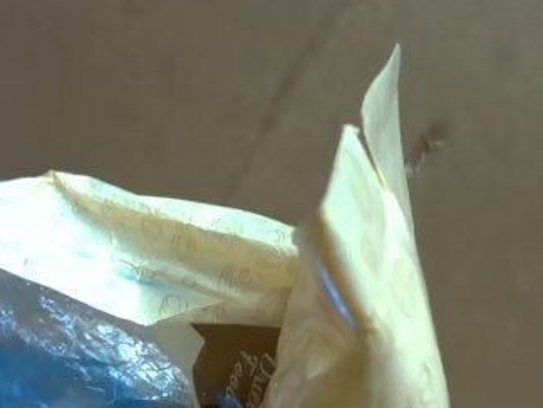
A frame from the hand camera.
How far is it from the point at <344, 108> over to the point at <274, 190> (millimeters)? Close to 35 millimeters.
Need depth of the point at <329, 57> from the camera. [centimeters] It's 16.4 centimeters away.
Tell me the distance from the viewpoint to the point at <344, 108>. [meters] Close to 0.168 meters.
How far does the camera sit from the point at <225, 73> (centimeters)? 17.0 centimeters or so.
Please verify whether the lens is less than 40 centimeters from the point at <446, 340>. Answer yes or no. Yes.
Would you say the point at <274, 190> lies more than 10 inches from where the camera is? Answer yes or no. No.
